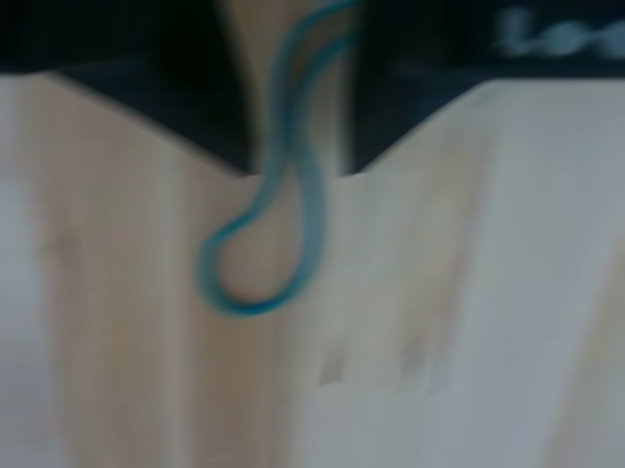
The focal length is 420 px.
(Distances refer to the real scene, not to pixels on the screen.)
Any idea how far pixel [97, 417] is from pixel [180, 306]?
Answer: 2.3 in.
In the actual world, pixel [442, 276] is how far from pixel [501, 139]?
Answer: 1.7 in.
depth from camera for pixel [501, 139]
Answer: 4.3 in.
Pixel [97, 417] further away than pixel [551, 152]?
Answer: Yes.
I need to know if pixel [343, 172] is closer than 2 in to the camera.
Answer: No.
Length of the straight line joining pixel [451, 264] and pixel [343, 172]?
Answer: 1.7 in.
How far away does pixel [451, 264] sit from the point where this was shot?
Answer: 4.9 in.
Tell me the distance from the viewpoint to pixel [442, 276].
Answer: 4.9 in.
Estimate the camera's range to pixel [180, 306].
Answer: 5.3 in.
